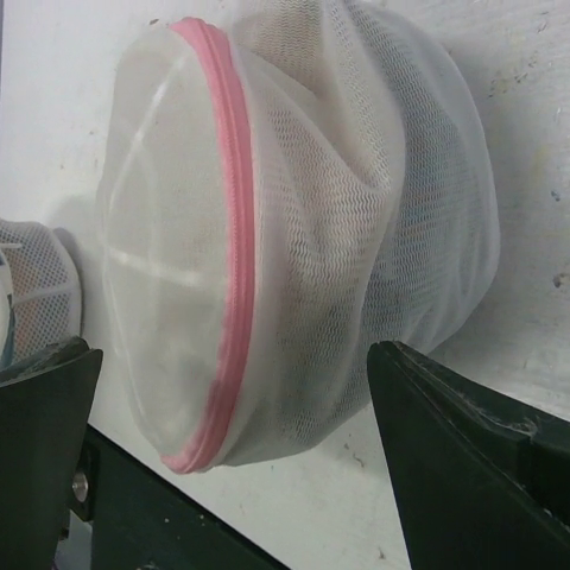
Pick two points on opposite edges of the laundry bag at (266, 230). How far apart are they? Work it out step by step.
Real size ≈ 14.2 cm
Opposite edges: (102, 248), (495, 207)
Size in pixels = √((495 − 102)² + (248 − 207)²) = 395 px
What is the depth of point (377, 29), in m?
0.157
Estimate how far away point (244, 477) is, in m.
0.319
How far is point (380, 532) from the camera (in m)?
0.246
